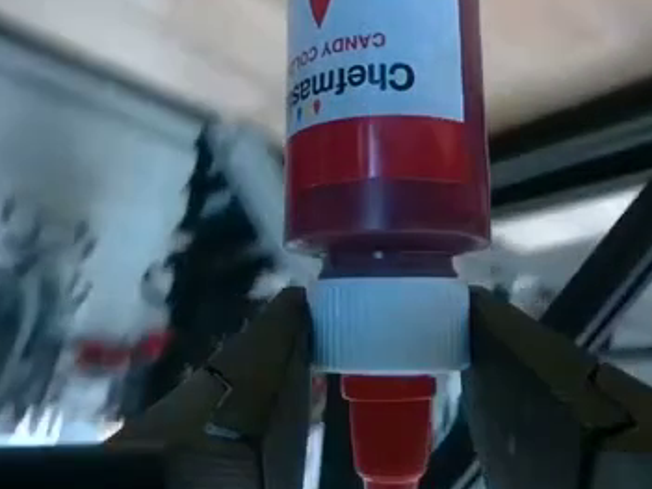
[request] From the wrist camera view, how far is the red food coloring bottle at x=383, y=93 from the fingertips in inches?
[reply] The fingertips are 1.6 inches from the red food coloring bottle at x=383, y=93.
